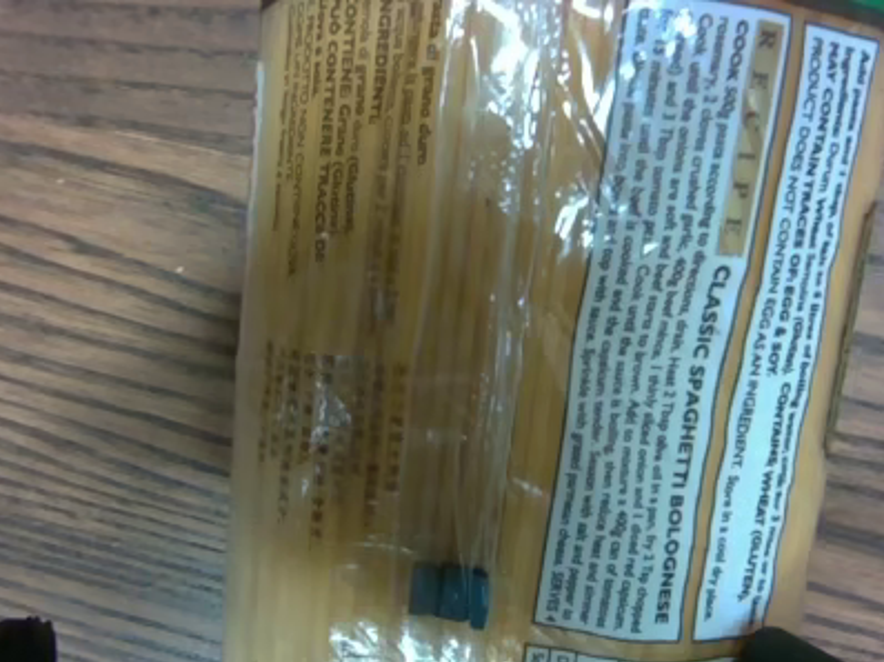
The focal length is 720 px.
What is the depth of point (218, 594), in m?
0.133
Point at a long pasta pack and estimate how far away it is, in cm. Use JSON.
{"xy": [565, 178], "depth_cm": 8.0}
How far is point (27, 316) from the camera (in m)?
0.129
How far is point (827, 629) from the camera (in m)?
0.120
